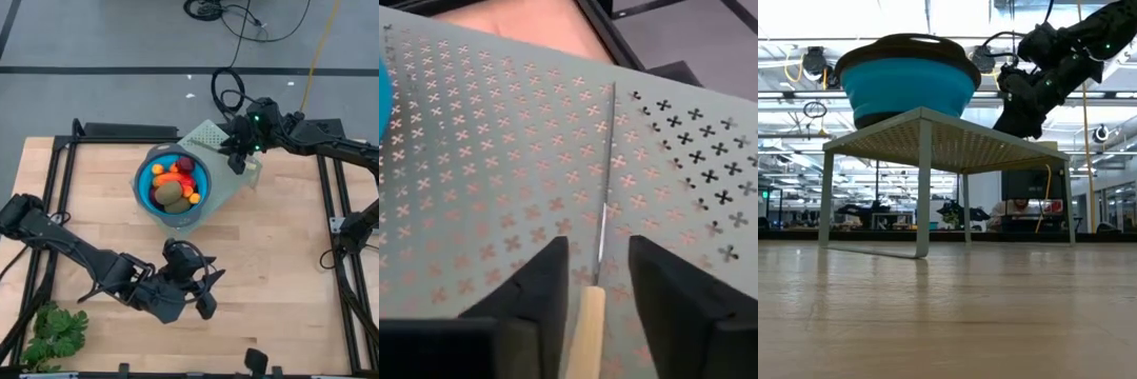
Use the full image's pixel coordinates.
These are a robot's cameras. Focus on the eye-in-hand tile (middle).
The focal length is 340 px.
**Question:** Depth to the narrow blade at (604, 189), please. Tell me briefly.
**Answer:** Roughly 0.156 metres.

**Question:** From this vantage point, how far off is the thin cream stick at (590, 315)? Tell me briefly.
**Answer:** Approximately 0.126 metres.

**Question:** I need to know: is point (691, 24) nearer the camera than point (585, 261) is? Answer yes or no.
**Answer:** no

